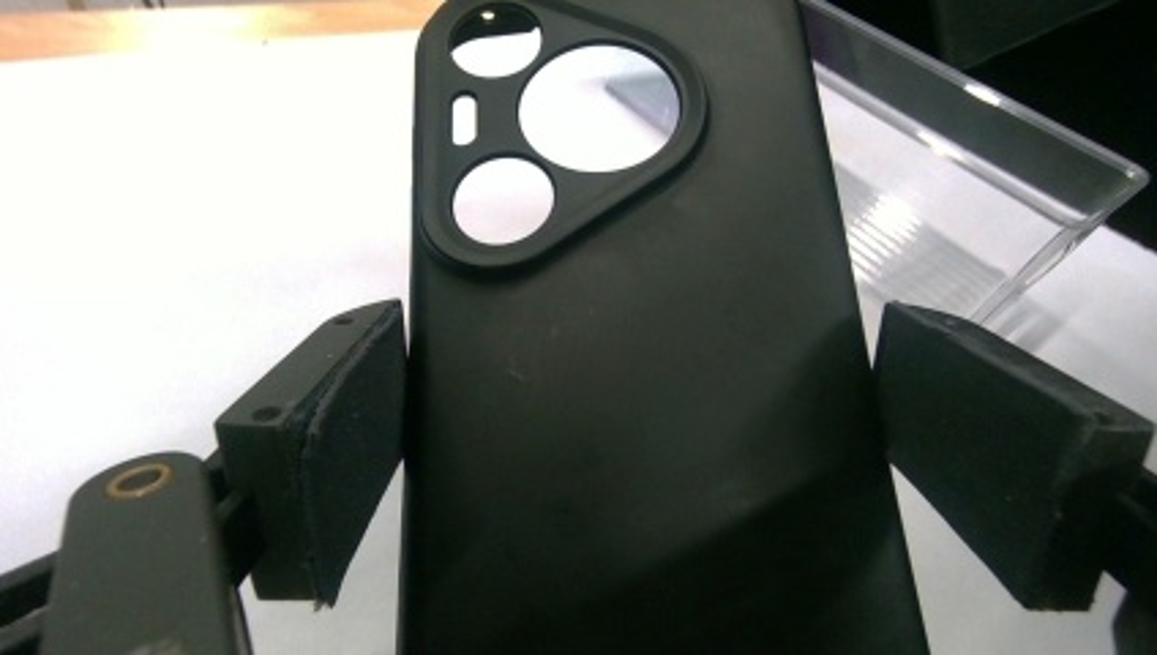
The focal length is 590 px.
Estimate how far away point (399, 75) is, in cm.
33.5
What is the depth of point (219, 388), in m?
0.179
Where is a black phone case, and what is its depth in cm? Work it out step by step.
Position in the image: (653, 511)
Opposite edges: (413, 327), (860, 327)
Size in the image = 860 − 413 = 447 px
Real size ≈ 7.0 cm
Distance from the camera = focal length × real size ÷ size in the image = 590 × 7.0 ÷ 447 = 9.2 cm
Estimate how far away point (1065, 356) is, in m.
0.280
